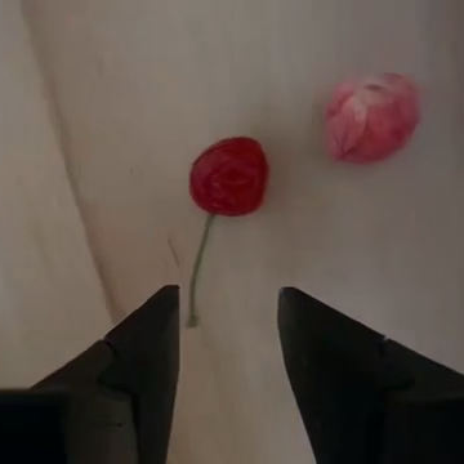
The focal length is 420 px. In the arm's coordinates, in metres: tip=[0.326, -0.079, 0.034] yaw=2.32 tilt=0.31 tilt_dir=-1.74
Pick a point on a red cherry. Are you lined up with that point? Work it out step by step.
Red cherry: at (228, 177)
Spot straight below the gripper: (241, 277)
Error right in the picture ≈ -0.003 m
Error up in the picture ≈ 0.034 m
Picture right, in the arm's axes = (cos(yaw), sin(yaw)) = (cos(2.32), sin(2.32)) = (-0.681, 0.732)
Picture up, in the arm's axes = (-sin(yaw), cos(yaw)) = (-0.732, -0.681)
Move = error right × picture right + error up × picture up = -0.003 × (-0.681, 0.732) + 0.034 × (-0.732, -0.681) = (-0.023, -0.025) m
Target = tip + move = (0.326, -0.079) + (-0.023, -0.025) = (0.303, -0.104) m
Length of the move = √((-0.023)² + (-0.025)²) = 0.034 m
Lined up (within 0.02 m)? 0.034 ≥ 0.02, so no
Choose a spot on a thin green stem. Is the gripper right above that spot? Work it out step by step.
Thin green stem: at (195, 268)
Spot straight below the gripper: (241, 277)
Error right in the picture ≈ -0.017 m
Error up in the picture ≈ 0.002 m
Picture right, in the arm's axes = (cos(yaw), sin(yaw)) = (cos(2.32), sin(2.32)) = (-0.681, 0.732)
Picture up, in the arm's axes = (-sin(yaw), cos(yaw)) = (-0.732, -0.681)
Move = error right × picture right + error up × picture up = -0.017 × (-0.681, 0.732) + 0.002 × (-0.732, -0.681) = (0.010, -0.014) m
Target = tip + move = (0.326, -0.079) + (0.010, -0.014) = (0.336, -0.093) m
Length of the move = √(0.010² + (-0.014)²) = 0.017 m
Lined up (within 0.02 m)? 0.017 < 0.02, so yes
